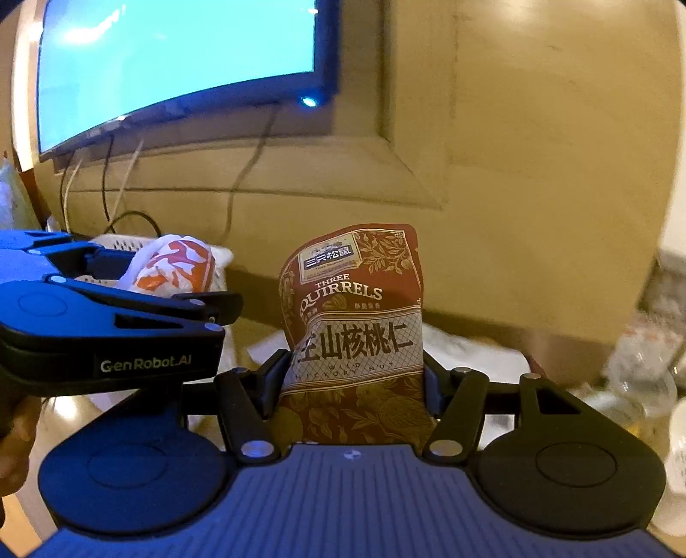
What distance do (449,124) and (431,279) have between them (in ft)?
0.528

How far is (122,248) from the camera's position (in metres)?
0.394

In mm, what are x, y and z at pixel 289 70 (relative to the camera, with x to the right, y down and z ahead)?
(-54, -181, 232)

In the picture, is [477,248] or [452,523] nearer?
[452,523]

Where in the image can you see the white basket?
[116, 244]

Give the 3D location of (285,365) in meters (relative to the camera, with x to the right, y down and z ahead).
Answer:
(-0.025, 0.033, 0.117)

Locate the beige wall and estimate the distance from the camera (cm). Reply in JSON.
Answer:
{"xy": [536, 128], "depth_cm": 22.5}

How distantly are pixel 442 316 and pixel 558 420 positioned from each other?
29.9 centimetres

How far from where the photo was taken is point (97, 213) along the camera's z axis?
53.3 centimetres

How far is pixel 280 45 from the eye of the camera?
222mm

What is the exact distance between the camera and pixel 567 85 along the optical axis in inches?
7.58

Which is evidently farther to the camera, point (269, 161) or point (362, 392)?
point (269, 161)

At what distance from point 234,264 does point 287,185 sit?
6.04 inches

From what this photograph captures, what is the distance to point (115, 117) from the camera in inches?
12.93

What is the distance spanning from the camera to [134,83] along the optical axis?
0.950 feet

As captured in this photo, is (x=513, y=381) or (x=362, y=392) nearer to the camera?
(x=362, y=392)

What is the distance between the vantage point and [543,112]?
0.215 meters

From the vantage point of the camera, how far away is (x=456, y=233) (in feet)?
0.992

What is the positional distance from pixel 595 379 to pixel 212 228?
21.78 inches
